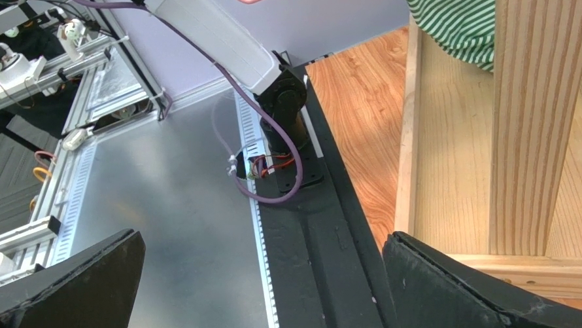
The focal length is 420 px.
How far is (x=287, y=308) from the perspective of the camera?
505mm

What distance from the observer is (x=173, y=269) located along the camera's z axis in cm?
60.7

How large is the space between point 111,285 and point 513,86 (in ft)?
0.902

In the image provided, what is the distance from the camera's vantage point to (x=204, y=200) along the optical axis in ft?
2.263

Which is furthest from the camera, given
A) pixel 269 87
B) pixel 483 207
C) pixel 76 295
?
pixel 269 87

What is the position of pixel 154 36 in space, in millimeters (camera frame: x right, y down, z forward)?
(-281, -260, 861)

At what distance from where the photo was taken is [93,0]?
76.7 centimetres

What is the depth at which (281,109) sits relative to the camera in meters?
0.611

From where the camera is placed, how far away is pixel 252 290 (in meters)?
0.539

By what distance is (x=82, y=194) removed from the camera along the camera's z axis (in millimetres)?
813

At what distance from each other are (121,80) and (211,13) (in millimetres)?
706

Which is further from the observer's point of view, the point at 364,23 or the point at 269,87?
the point at 364,23

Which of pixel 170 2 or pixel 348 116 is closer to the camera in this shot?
pixel 170 2

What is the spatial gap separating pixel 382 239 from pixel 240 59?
0.968 feet

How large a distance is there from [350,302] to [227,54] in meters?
0.341

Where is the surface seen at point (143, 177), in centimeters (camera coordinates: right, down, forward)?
(-28.4, 2.5, 79.1)

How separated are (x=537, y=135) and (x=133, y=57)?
2.509 ft

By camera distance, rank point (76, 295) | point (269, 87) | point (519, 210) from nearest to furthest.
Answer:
point (76, 295)
point (519, 210)
point (269, 87)

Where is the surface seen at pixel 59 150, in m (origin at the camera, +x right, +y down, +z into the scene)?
(-0.533, -0.031, 0.936)

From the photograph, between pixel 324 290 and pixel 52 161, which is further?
pixel 52 161

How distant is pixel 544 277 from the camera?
0.408 meters

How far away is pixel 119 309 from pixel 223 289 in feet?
1.476

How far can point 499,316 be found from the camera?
0.247ft
